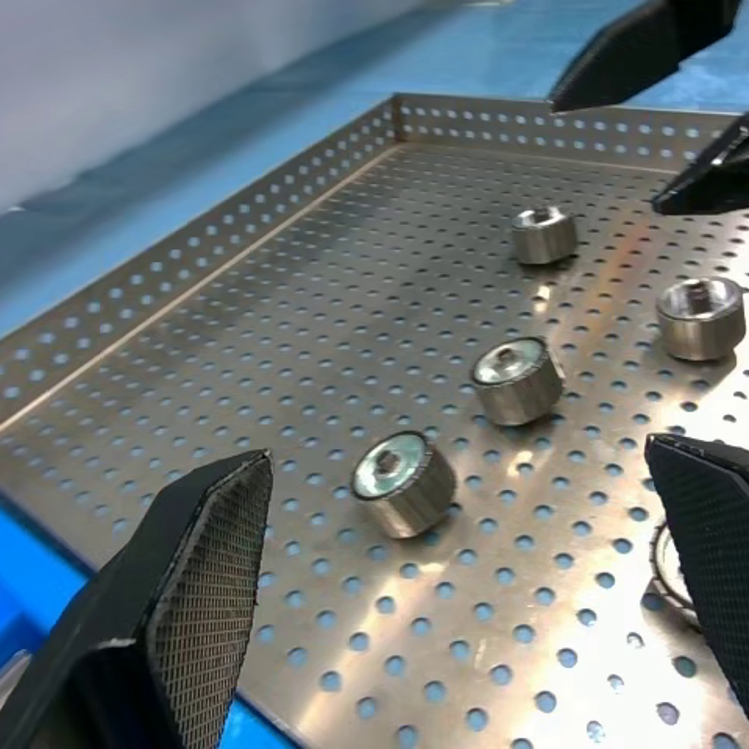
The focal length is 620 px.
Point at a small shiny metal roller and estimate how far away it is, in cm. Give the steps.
Pixel: (401, 479)
Endpoints: (374, 445), (436, 521)
Apparent span = sqrt((436 - 374)^2 + (521 - 445)^2) = 98 px
True span ≈ 3.8 cm
Depth = focal length * true span / apparent span = 620 * 3.8 / 98 = 24.0 cm
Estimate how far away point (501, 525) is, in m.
0.22
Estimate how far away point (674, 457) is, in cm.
9.7
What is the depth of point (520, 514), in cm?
22.3
